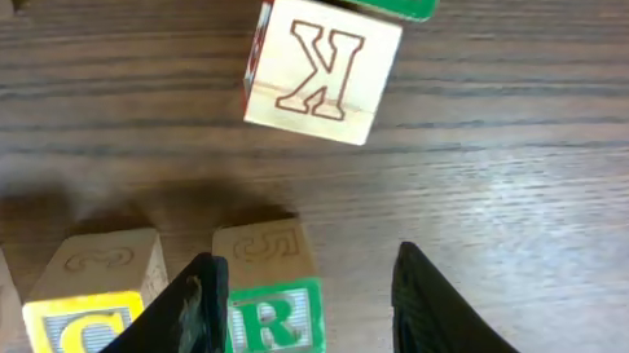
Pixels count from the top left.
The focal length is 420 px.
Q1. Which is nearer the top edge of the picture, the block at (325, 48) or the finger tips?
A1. the block at (325, 48)

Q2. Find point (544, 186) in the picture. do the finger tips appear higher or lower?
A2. lower

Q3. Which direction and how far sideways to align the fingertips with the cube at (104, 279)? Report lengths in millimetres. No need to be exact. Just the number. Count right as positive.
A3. -51

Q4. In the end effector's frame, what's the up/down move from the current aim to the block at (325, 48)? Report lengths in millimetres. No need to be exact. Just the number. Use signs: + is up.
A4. 46

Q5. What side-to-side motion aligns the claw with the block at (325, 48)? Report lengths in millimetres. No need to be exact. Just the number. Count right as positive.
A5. 8

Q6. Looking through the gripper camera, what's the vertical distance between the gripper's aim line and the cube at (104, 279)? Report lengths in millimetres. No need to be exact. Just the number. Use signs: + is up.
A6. -15

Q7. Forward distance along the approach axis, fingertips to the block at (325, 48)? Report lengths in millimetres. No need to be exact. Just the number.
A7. 21

